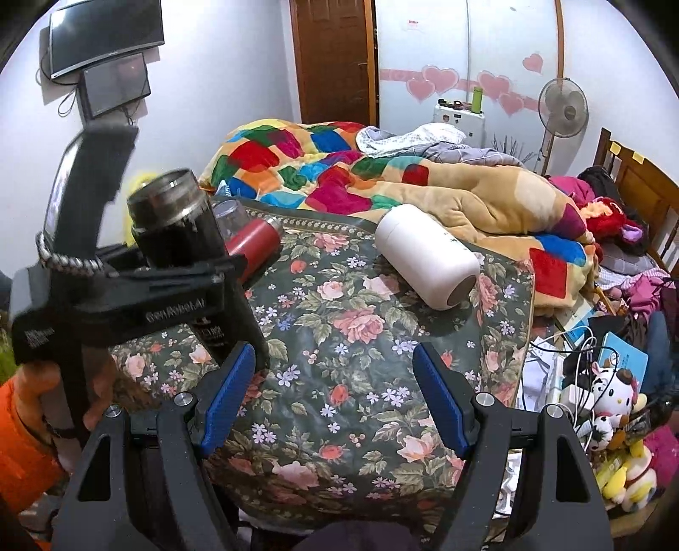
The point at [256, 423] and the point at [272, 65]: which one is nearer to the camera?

The point at [256, 423].

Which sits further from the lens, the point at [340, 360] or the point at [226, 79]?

The point at [226, 79] is the more distant one.

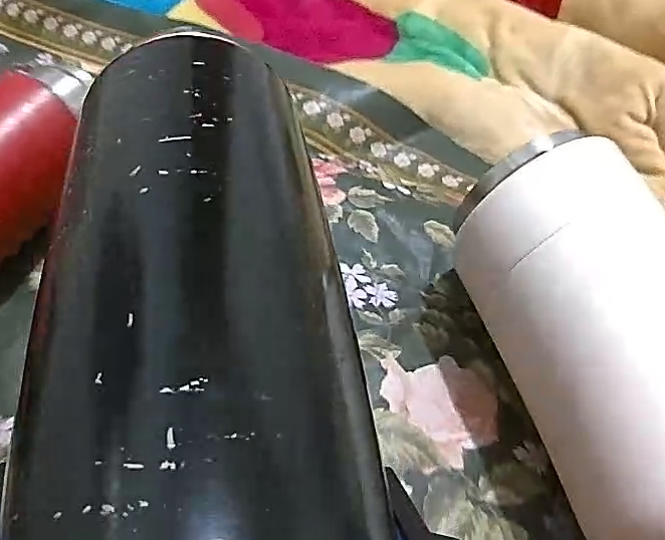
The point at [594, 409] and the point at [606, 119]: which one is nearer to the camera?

The point at [594, 409].

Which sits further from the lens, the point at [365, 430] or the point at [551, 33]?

The point at [551, 33] is the more distant one.

